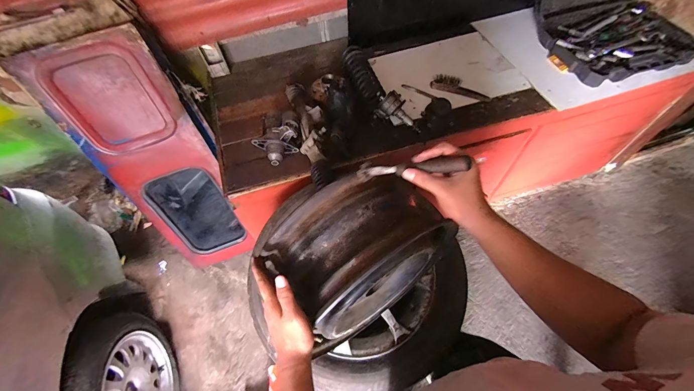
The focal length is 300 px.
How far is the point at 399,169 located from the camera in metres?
0.44

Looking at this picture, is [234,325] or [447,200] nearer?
[447,200]

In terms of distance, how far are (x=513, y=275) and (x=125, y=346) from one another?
4.383 feet

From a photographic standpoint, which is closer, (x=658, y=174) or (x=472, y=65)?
(x=472, y=65)

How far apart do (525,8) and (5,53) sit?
5.494ft

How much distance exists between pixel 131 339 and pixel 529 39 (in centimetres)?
191.1

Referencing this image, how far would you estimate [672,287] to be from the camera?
1280 millimetres

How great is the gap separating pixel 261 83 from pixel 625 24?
4.402 feet

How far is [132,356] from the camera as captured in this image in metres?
1.13

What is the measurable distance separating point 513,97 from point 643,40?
0.53 m

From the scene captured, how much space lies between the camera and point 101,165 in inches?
39.58

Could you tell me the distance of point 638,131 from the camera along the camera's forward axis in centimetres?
137.9

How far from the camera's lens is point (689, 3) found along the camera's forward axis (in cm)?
105.9

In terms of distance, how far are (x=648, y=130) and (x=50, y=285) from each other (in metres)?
2.42

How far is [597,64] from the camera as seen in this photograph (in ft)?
3.33

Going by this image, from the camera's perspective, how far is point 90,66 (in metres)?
0.84

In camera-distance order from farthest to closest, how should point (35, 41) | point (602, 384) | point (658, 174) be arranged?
1. point (658, 174)
2. point (35, 41)
3. point (602, 384)

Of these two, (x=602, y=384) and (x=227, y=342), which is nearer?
(x=602, y=384)

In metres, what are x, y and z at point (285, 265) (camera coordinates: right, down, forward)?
(-0.102, 0.117, 0.503)

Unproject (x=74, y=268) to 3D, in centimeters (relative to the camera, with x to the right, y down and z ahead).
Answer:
(-94.3, 25.3, 103.8)

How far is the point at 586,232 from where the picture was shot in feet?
4.63

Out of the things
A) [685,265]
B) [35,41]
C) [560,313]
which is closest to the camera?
[560,313]

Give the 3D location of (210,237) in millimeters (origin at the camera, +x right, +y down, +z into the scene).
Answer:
(-629, 196, 1383)
